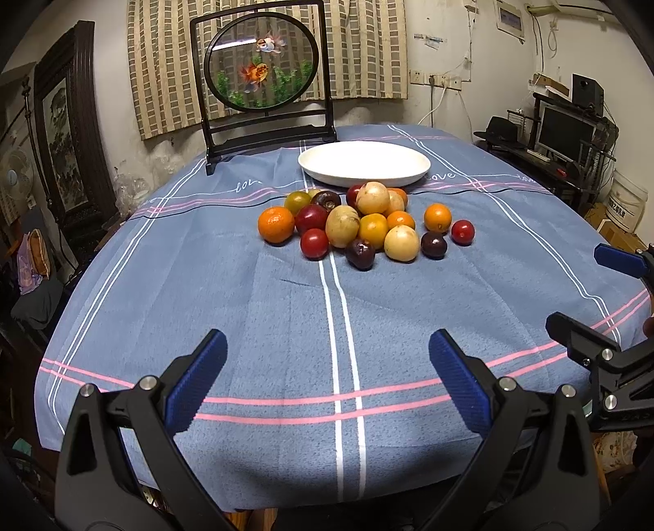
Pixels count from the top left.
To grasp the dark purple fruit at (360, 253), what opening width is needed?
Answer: 3.1 centimetres.
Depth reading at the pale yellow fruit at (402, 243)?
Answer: 24.7 centimetres.
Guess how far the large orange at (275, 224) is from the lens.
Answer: 28.7 centimetres.
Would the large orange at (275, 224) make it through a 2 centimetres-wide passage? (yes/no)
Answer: No.
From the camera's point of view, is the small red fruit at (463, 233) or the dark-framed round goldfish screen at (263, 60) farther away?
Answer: The dark-framed round goldfish screen.
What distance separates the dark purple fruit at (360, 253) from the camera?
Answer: 24.9 centimetres.
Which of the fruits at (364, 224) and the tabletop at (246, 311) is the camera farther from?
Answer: The fruits.
